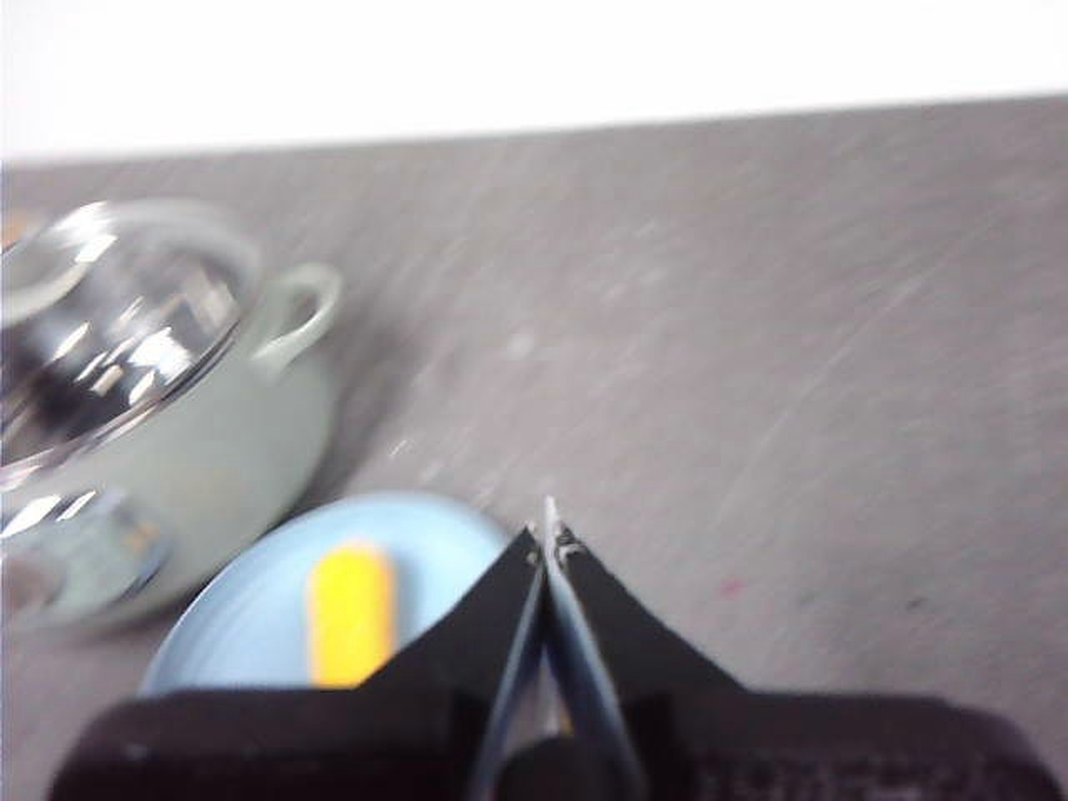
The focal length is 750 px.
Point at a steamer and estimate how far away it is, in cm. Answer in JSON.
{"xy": [184, 418], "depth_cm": 36.9}
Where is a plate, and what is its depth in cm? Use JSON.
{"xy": [234, 626], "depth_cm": 41.3}
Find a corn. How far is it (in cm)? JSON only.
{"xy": [352, 609], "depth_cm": 37.6}
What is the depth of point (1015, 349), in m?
0.473
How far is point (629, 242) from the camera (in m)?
0.620
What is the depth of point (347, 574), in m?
0.389
